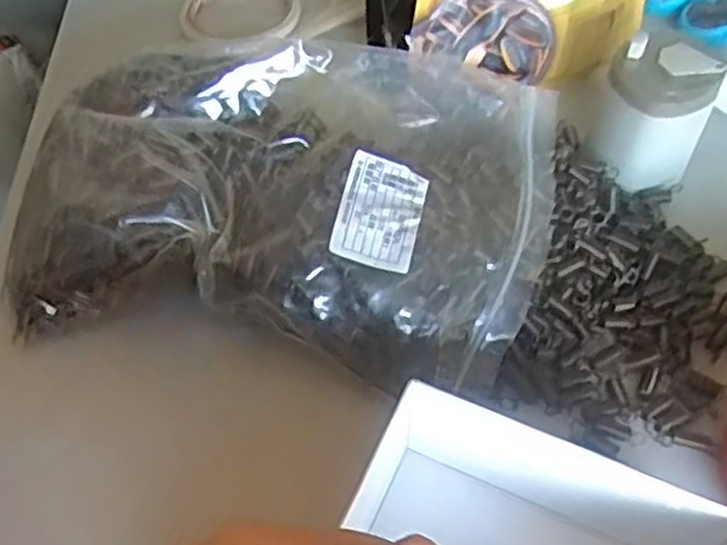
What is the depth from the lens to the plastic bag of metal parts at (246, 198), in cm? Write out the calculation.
Edge pixels: (32, 167), (548, 246)
Real size across the line of sight: about 28.4 cm
Apparent size = sqrt((548 - 32)^2 + (246 - 167)^2) = 522 px
Focal length: about 780 px
Depth = focal length * real size / apparent size = 780 * 28.4 / 522 = 42.4 cm
